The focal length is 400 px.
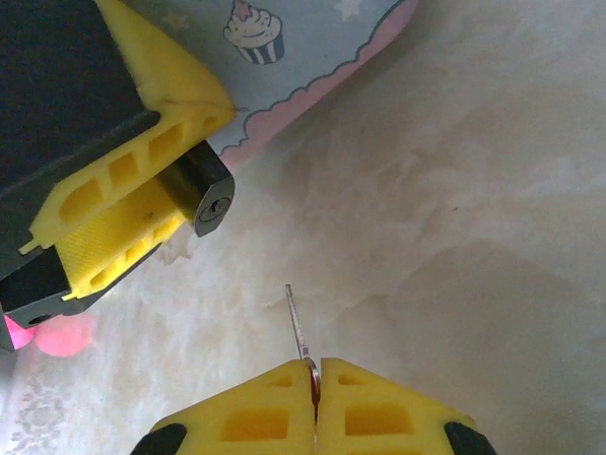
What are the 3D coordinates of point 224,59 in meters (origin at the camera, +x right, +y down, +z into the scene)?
(-0.026, -0.055, 0.131)

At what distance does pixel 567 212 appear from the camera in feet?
0.270

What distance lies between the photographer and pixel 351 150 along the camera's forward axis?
0.140 metres

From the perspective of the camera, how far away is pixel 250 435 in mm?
71

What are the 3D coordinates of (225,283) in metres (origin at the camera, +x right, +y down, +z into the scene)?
(-0.035, 0.026, 0.182)

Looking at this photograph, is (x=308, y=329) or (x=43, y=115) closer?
(x=43, y=115)

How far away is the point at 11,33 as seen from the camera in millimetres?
78

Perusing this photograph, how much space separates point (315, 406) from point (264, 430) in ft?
0.033

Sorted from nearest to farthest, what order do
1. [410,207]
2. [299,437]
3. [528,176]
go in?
[299,437]
[528,176]
[410,207]

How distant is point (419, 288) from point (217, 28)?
0.099 metres

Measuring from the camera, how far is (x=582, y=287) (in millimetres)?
77

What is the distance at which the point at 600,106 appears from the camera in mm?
83

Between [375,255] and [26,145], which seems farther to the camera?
[375,255]

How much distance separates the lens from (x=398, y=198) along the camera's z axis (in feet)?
0.389

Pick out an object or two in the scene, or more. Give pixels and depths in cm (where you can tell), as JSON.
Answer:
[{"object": "padlock", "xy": [212, 203], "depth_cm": 11.4}, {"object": "key", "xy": [296, 328]}]

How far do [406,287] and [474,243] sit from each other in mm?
22

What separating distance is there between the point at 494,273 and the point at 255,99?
0.095 meters

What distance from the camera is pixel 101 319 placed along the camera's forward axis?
1.041ft
